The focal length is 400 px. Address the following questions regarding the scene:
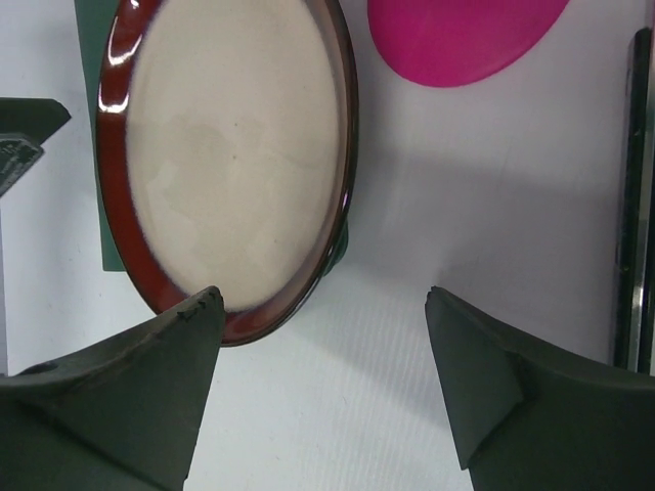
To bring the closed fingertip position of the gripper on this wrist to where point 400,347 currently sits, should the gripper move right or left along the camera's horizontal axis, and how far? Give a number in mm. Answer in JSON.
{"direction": "right", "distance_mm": 31}

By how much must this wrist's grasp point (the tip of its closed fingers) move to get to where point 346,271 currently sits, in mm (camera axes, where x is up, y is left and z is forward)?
(7, -9, 30)

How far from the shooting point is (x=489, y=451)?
0.308 ft

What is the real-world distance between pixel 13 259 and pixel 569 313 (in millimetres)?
602

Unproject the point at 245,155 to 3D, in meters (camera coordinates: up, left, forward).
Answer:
(0.044, 0.040, 0.191)

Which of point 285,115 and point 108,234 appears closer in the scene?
point 285,115

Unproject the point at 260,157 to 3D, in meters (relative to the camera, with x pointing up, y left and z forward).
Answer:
(0.042, 0.032, 0.184)

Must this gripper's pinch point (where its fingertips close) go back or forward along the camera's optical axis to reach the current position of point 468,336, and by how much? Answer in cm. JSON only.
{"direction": "back", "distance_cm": 4.2}

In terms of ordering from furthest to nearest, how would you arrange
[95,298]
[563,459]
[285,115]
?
[95,298] → [285,115] → [563,459]

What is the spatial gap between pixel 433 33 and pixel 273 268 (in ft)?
0.381

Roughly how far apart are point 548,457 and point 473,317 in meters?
0.043

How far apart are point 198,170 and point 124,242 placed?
0.266ft

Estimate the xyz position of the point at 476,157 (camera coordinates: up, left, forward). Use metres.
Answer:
(0.032, -0.052, 0.139)

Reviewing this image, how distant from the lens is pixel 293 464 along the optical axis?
0.709ft

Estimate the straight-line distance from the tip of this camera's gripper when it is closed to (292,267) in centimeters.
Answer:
3.4

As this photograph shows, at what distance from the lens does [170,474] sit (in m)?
0.100

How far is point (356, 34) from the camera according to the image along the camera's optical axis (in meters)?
0.163

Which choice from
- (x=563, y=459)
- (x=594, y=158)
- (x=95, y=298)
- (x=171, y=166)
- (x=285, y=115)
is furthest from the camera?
(x=95, y=298)

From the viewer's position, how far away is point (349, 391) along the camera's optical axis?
18.6 centimetres

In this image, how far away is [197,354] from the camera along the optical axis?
0.119 metres

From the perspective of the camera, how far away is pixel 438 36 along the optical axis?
14.1cm

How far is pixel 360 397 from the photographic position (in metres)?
0.182

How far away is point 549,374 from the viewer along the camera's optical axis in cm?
7.0

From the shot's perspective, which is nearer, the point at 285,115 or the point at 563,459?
the point at 563,459

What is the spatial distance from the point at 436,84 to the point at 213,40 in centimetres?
11.7

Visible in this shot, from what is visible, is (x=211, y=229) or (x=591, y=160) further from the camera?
(x=211, y=229)
